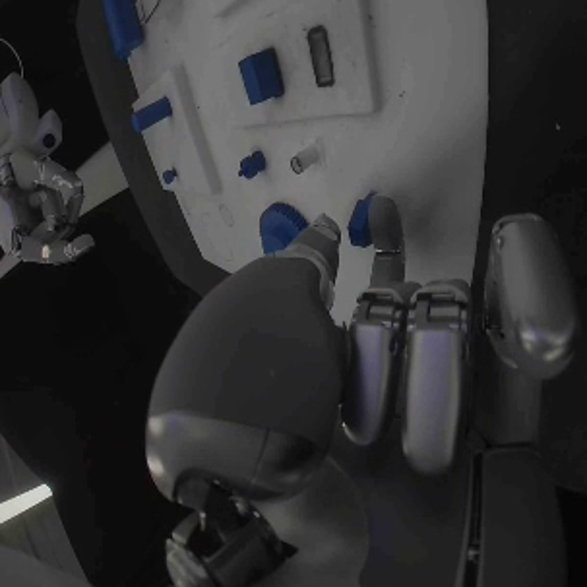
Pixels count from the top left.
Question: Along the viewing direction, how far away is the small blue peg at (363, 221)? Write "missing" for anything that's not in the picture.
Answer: 132 mm

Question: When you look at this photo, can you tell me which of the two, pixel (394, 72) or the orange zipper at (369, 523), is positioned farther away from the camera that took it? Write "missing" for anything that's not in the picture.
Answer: missing

